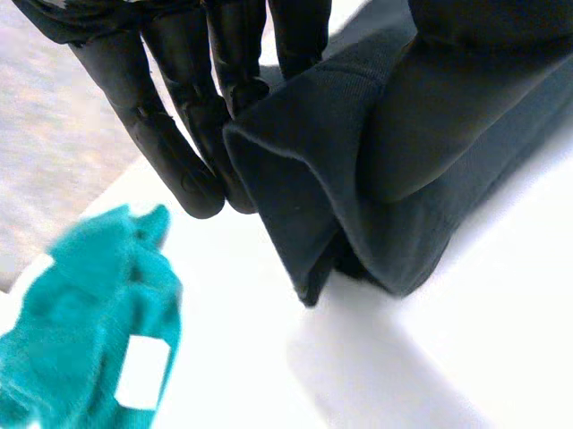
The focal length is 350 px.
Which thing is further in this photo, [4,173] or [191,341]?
[4,173]

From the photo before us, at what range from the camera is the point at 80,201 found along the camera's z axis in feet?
2.11

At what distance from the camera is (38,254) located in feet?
2.09

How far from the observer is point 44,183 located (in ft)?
1.98

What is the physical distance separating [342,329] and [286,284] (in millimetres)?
62

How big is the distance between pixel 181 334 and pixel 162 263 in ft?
0.26

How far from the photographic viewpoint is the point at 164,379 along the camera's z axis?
0.27m

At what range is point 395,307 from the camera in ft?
0.69

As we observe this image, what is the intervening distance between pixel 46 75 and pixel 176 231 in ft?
1.25

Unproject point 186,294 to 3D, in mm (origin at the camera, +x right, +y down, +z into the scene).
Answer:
(-93, 71, 325)

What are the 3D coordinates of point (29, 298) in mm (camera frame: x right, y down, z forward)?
(-283, 89, 383)

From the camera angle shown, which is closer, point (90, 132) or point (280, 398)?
point (280, 398)

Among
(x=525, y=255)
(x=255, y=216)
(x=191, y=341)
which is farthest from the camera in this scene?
(x=255, y=216)

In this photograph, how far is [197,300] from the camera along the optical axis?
0.31 m

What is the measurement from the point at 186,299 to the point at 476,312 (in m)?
0.23

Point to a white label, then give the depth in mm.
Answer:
(144,370), 266 mm

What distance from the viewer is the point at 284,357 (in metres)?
0.23

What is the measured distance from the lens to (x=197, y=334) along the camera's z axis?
11.21 inches
